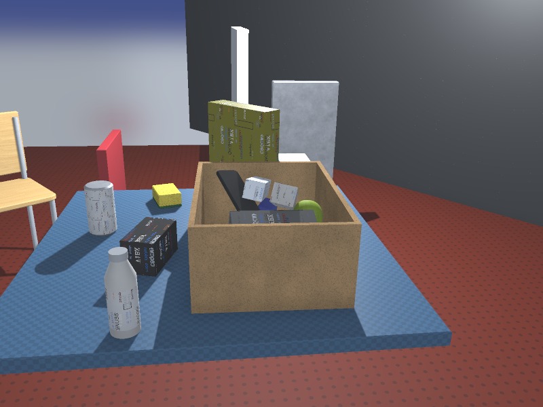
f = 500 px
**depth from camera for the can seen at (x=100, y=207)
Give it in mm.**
approximately 1172 mm

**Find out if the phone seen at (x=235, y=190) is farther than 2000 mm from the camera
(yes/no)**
no

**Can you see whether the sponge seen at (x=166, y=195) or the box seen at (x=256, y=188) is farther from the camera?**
the sponge

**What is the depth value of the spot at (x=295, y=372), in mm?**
approximately 2047 mm

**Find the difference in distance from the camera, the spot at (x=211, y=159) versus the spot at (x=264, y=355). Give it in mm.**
approximately 594 mm

